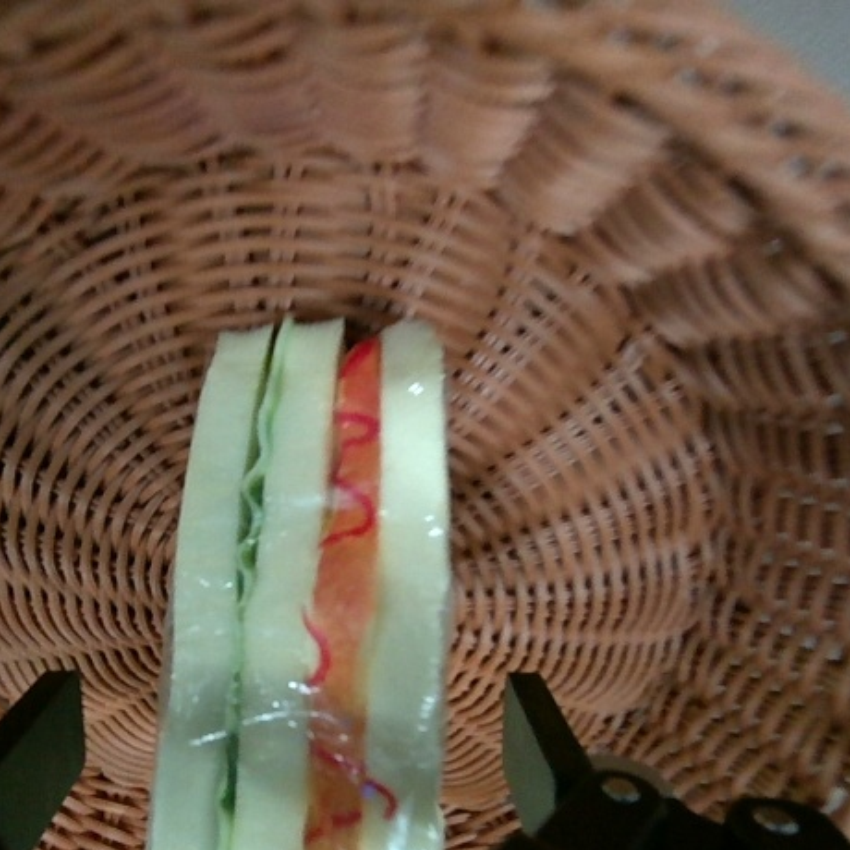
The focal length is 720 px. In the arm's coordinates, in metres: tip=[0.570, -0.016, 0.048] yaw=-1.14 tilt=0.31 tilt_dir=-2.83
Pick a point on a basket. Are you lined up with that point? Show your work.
Basket: at (680, 370)
Spot straight below the gripper: (311, 590)
Gap right in the picture ≈ 0.086 m
Gap up in the picture ≈ 0.064 m
Picture right, in the arm's axes = (cos(yaw), sin(yaw)) = (cos(-1.14), sin(-1.14)) = (0.418, -0.909)
Picture up, in the arm's axes = (-sin(yaw), cos(yaw)) = (0.909, 0.418)
Move = gap right × picture right + gap up × picture up = 0.086 × (0.418, -0.909) + 0.064 × (0.909, 0.418) = (0.094, -0.051) m
New position = tip + move = (0.570, -0.016) + (0.094, -0.051) = (0.664, -0.067) m
Length of the move = √(0.094² + (-0.051)²) = 0.107 m
Lined up (within 0.02 m)? 0.107 ≥ 0.02, so no
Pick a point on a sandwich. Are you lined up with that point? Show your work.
Sandwich: at (311, 610)
Spot straight below the gripper: (311, 590)
Gap right in the picture ≈ 0.007 m
Gap up in the picture ≈ 0.040 m (measured in the arm's xy plane; from this camera angle, the point appears below the landing spot)
Picture right, in the arm's axes = (cos(yaw), sin(yaw)) = (cos(-1.14), sin(-1.14)) = (0.418, -0.909)
Picture up, in the arm's axes = (-sin(yaw), cos(yaw)) = (0.909, 0.418)
Move = gap right × picture right + gap up × picture up = 0.007 × (0.418, -0.909) + 0.040 × (0.909, 0.418) = (0.039, 0.010) m
New position = tip + move = (0.570, -0.016) + (0.039, 0.010) = (0.609, -0.006) m
Length of the move = √(0.039² + 0.010²) = 0.040 m
Lined up (within 0.02 m)? 0.040 ≥ 0.02, so no
